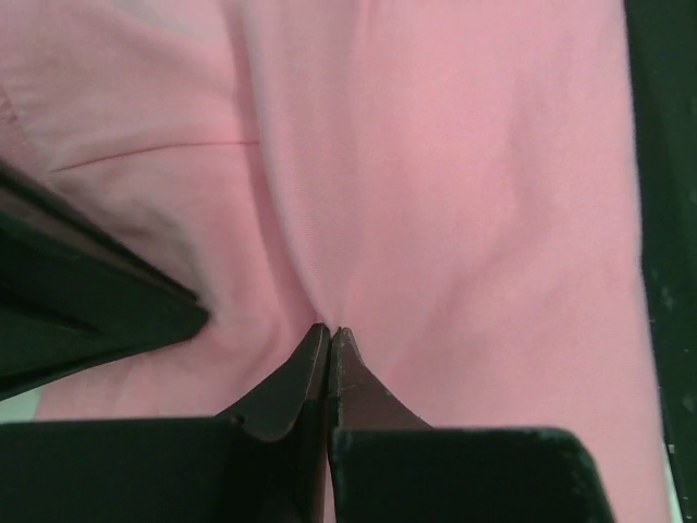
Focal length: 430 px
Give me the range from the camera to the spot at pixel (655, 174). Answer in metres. Around 0.21 metres.
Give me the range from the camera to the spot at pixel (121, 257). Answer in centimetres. Roughly 15 centimetres from the viewpoint.
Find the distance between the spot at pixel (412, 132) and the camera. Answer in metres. Around 0.18 metres.
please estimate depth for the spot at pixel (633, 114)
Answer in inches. The depth is 8 inches.
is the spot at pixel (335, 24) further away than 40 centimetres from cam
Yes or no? no
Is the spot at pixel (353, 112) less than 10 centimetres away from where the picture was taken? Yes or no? no
